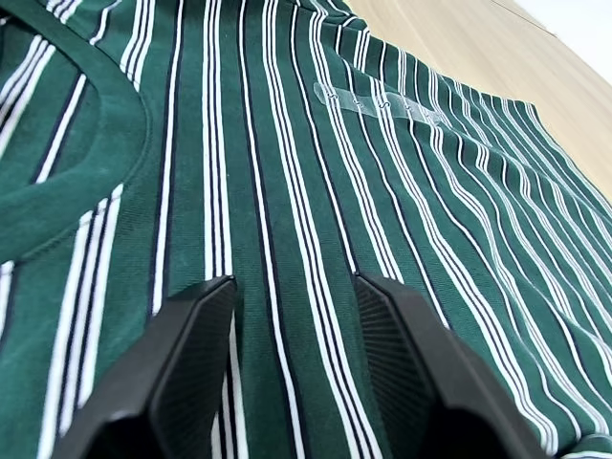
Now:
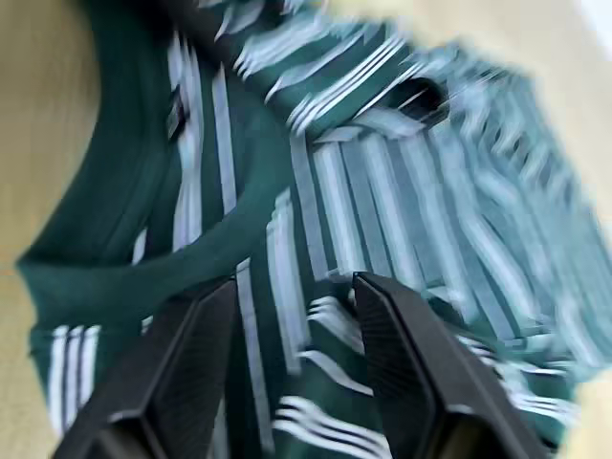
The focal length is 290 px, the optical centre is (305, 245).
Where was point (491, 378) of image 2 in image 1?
on the gripper
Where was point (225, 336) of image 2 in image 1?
on the gripper
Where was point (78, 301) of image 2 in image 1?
out of view
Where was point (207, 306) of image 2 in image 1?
on the gripper
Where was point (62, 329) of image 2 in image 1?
out of view
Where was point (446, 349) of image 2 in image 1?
on the gripper
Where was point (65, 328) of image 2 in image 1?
out of view
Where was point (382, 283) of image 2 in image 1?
on the gripper
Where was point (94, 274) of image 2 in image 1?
out of view
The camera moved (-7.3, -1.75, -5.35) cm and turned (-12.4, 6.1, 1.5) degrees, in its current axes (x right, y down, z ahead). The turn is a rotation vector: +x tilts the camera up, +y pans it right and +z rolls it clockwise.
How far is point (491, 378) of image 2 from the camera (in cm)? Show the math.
Same point in image 1: it moves with the camera, so can't triangulate
Estimated depth ≈ 5.7 cm
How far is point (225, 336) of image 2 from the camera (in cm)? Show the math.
Same point in image 1: it moves with the camera, so can't triangulate
Estimated depth ≈ 8.8 cm
